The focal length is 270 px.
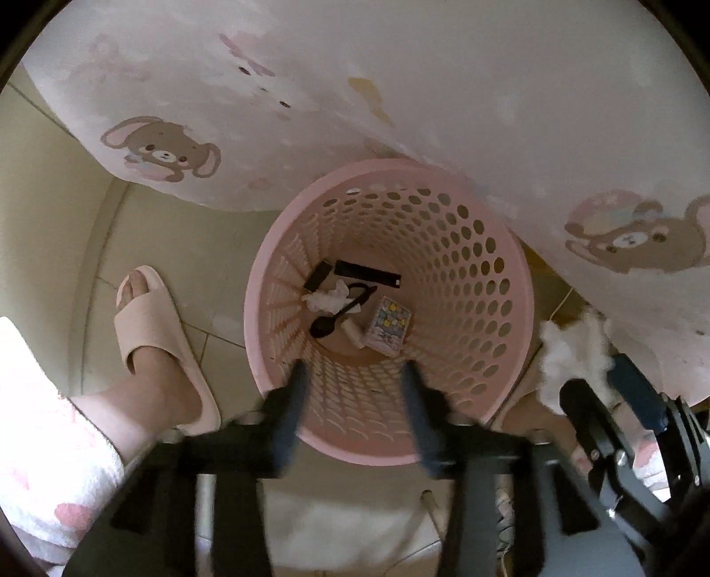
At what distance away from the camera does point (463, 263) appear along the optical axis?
28.1 cm

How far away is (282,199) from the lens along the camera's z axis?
0.256 meters

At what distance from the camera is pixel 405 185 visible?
8.44 inches

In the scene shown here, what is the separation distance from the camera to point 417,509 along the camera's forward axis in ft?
1.432

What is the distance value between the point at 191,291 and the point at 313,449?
31.5cm

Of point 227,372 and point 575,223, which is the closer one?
point 575,223

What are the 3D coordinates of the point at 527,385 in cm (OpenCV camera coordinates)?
(35.7, 18.4, 45.4)

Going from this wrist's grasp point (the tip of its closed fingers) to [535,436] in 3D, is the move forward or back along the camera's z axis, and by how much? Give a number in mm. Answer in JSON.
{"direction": "back", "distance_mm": 69}

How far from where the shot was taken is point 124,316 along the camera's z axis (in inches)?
11.09

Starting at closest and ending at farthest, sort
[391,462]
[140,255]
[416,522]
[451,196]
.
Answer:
[391,462] → [451,196] → [140,255] → [416,522]

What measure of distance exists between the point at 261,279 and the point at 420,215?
0.572ft

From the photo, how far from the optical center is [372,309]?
15.30 inches

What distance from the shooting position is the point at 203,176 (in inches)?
6.91

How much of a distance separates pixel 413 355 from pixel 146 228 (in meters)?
0.449

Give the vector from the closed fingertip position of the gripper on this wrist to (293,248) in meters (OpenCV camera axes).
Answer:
(-0.048, -0.073, 0.086)

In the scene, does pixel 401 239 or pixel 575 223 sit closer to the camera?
pixel 575 223

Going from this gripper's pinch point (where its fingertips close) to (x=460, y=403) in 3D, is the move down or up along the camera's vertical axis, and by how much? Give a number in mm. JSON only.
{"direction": "down", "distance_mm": 68}

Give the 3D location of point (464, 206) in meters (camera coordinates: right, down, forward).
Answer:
(0.100, -0.080, 0.221)

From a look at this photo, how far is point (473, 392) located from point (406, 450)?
89 mm

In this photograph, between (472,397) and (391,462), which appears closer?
(391,462)

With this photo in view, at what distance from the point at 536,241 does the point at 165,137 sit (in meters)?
0.234

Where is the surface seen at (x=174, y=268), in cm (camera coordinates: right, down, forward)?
(-26.9, -4.1, 34.5)

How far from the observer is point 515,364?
21.2 centimetres

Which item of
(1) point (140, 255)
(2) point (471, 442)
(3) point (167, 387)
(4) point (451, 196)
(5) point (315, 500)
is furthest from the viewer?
(5) point (315, 500)

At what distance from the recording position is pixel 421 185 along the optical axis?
0.213 metres

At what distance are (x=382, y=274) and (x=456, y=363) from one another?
0.563ft

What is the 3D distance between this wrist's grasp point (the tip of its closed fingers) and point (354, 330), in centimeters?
25.2
